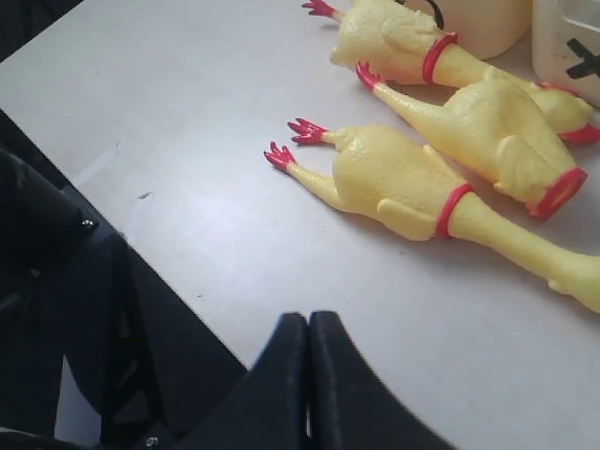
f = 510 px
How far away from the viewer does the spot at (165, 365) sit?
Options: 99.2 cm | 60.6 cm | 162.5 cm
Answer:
60.6 cm
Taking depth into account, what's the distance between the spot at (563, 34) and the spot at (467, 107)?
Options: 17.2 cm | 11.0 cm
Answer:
11.0 cm
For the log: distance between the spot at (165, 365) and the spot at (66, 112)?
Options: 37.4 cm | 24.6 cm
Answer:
37.4 cm
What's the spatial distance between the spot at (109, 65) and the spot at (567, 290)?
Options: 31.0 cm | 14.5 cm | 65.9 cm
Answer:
65.9 cm
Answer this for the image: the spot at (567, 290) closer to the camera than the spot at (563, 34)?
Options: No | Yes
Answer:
Yes
